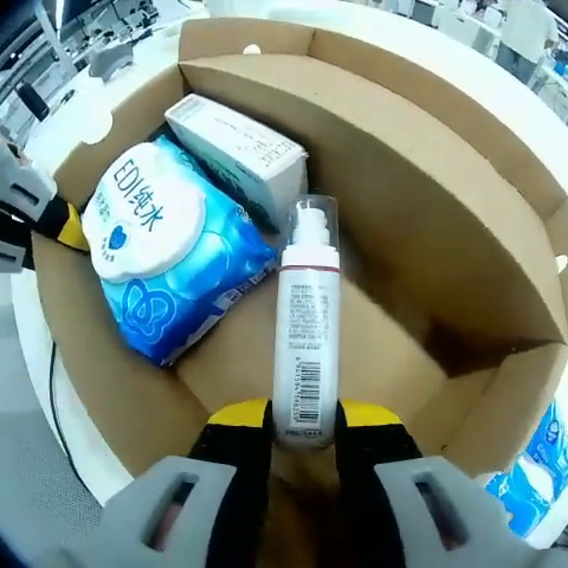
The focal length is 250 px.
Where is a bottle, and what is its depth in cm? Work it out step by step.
Position in the image: (304, 308)
Edges: (276, 321), (340, 322)
Size in pixels = √((340 − 276)² + (322 − 321)²) = 64 px
Physical size ≈ 2.7 cm
Depth = focal length × physical size ÷ size in pixels = 250 × 2.7 ÷ 64 = 10.5 cm
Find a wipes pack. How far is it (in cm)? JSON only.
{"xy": [170, 260], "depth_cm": 10.3}
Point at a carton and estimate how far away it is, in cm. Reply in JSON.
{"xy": [236, 148], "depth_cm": 10.9}
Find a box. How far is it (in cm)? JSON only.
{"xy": [466, 213], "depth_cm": 7.0}
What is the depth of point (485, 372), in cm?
10.3
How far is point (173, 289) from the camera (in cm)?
10.7
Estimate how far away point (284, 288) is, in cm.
10.7
